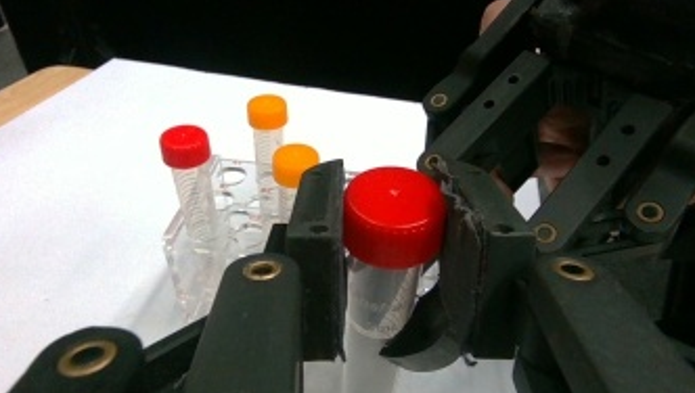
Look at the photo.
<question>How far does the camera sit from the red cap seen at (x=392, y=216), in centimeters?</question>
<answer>Roughly 8.4 cm</answer>
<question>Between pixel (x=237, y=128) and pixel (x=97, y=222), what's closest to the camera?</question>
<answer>Pixel (x=97, y=222)</answer>
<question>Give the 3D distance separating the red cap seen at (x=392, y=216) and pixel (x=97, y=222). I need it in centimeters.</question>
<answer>Roughly 31.7 cm</answer>
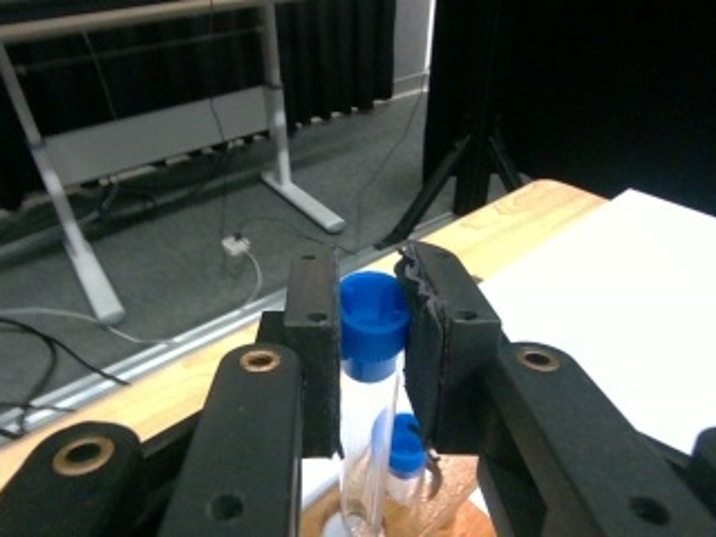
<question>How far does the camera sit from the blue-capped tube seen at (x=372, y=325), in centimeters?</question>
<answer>Roughly 8.8 cm</answer>
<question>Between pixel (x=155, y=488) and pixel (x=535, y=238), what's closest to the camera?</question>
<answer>Pixel (x=155, y=488)</answer>
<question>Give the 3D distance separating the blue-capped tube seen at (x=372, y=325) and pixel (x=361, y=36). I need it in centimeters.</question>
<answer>Roughly 241.5 cm</answer>
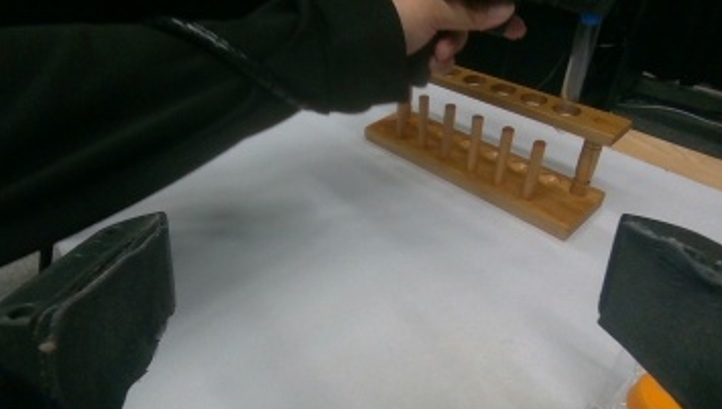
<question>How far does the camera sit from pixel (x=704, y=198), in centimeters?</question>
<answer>Roughly 41.3 cm</answer>
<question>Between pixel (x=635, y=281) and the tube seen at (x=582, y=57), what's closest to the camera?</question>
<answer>Pixel (x=635, y=281)</answer>
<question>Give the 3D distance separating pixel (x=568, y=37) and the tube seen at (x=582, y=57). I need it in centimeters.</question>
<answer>Roughly 128.6 cm</answer>
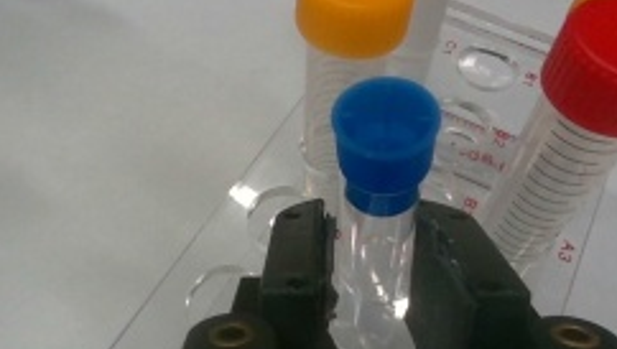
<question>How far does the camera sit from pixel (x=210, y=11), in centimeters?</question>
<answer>Roughly 27.7 cm</answer>
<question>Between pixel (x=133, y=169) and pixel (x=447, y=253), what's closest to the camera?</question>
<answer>Pixel (x=447, y=253)</answer>
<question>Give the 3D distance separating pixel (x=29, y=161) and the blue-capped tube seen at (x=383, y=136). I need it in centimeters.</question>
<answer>Roughly 19.6 cm</answer>
